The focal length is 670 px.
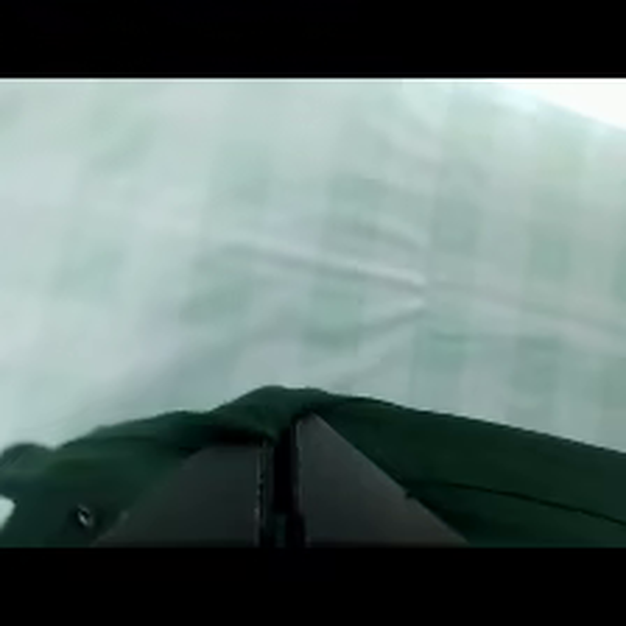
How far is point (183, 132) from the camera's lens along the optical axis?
16.39 inches

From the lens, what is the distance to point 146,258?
40.4 centimetres

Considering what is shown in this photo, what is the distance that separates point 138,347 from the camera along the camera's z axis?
1.304 ft

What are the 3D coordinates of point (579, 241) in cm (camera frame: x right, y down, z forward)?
(20.9, -6.0, 48.8)

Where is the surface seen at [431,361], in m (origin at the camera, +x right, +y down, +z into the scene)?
(0.094, 0.025, 0.450)

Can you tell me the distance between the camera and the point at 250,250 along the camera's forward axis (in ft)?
1.384

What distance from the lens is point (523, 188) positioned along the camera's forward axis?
47.8cm

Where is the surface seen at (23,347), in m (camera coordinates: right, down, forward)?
(-0.152, 0.014, 0.380)

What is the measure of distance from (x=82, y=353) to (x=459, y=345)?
245mm

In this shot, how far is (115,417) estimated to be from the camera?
391 mm

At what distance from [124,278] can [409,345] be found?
0.189 m

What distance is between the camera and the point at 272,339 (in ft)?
1.381

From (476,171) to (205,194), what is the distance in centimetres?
19.2

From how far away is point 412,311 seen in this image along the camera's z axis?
45.0 centimetres

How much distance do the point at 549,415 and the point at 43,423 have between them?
33.5 cm

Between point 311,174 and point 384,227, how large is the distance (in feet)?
0.197

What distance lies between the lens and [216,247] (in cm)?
41.6

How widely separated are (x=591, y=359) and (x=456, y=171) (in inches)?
6.58
